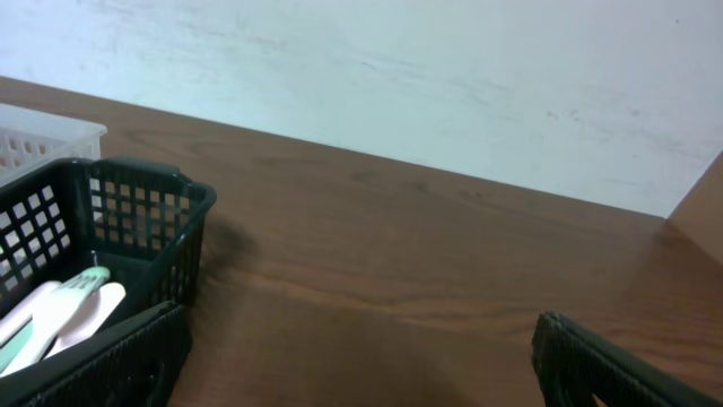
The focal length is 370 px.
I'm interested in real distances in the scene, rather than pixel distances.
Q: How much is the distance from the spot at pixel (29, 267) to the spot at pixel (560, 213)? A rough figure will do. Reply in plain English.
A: The 3D distance between the spot at pixel (29, 267) and the spot at pixel (560, 213) comes to 64 centimetres.
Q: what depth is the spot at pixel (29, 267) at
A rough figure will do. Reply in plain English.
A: In this image, the depth of the spot at pixel (29, 267) is roughly 26 centimetres.
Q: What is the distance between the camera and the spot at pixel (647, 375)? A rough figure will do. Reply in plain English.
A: The spot at pixel (647, 375) has a depth from the camera of 6 centimetres.
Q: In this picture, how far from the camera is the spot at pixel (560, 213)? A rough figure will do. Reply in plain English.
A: The spot at pixel (560, 213) lies at roughly 57 centimetres from the camera.
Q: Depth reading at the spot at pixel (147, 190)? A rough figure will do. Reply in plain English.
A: The spot at pixel (147, 190) sits 29 centimetres from the camera.
